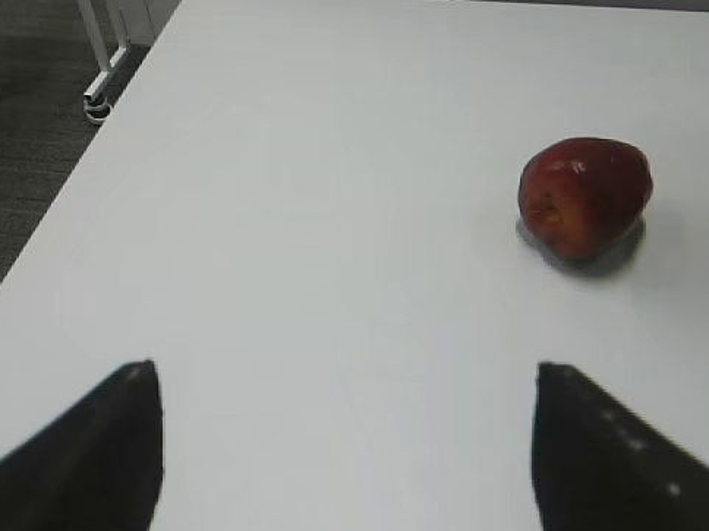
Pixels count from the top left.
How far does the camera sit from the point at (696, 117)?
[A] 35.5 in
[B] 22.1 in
B
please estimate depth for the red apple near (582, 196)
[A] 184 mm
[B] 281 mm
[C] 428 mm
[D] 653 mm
C
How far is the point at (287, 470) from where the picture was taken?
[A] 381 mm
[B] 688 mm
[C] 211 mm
A
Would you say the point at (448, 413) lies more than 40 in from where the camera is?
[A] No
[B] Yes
A
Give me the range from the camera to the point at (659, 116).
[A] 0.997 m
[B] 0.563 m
B
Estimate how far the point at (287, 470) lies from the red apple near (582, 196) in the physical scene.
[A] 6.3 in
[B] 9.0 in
B
